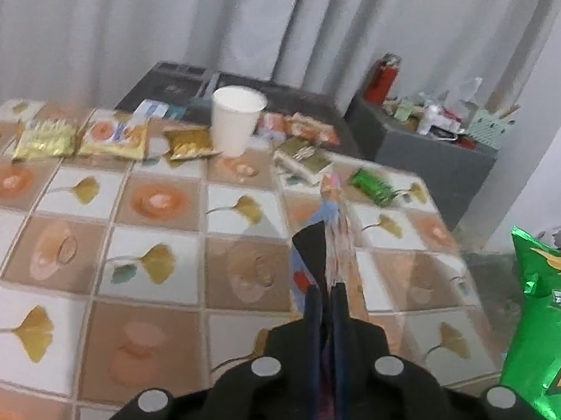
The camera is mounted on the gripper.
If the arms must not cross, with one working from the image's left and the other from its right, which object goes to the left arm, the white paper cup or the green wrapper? the white paper cup
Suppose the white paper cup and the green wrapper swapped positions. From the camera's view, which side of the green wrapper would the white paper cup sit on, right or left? right
